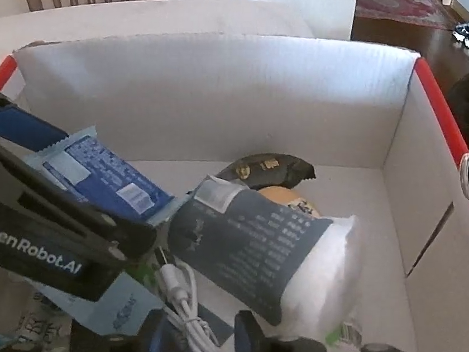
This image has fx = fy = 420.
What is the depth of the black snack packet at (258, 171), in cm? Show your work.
Real span: about 6.1 cm
Edge pixels: (219, 173), (313, 169)
Span in pixels = sqrt((313 - 219)^2 + (173 - 169)^2) = 94 px
Distance = focal length * real span / span in pixels = 420 * 6.1 / 94 = 27.3 cm
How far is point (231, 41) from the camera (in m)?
0.236
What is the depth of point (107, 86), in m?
0.266
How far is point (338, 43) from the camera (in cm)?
22.8
